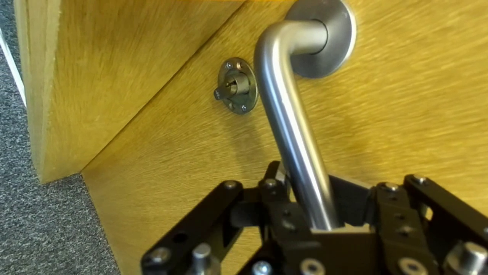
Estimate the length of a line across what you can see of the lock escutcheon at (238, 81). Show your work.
True size ≈ 4.6 cm
Edge pixels: (231, 110), (244, 60)
Size in pixels = √((244 − 231)² + (110 − 60)²) = 52 px
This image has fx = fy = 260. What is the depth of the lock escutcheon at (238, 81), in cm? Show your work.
Distance from the camera = focal length × true size / size in pixels = 260 × 4.6 / 52 = 23.0 cm
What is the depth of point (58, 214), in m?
0.87
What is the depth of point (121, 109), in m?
0.34
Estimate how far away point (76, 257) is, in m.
0.87
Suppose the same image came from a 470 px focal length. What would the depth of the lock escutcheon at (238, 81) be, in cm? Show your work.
Distance from the camera = focal length × true size / size in pixels = 470 × 4.6 / 52 = 41.6 cm
